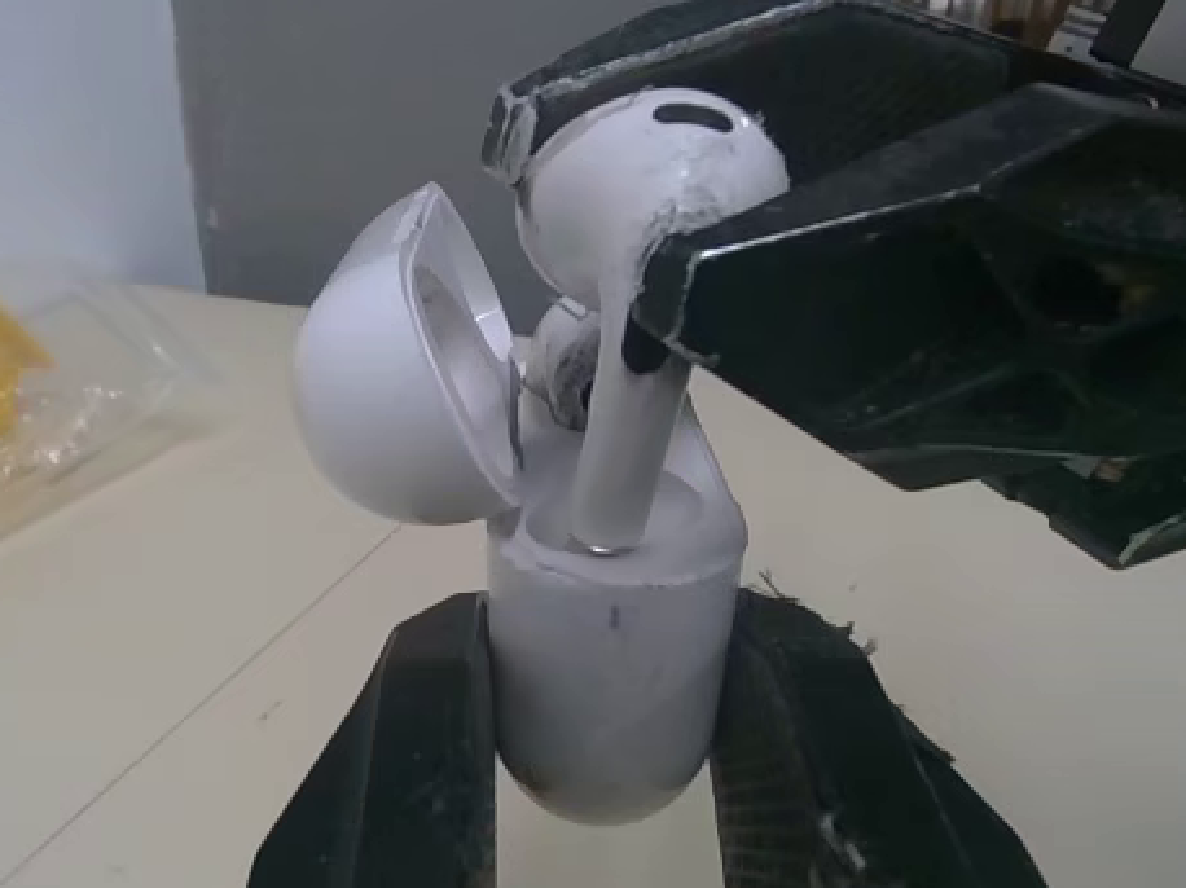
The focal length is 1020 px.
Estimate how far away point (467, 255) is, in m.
0.085
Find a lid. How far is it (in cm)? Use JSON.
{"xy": [402, 345], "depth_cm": 6.9}
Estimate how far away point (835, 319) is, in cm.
6.3
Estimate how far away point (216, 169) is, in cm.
78.8
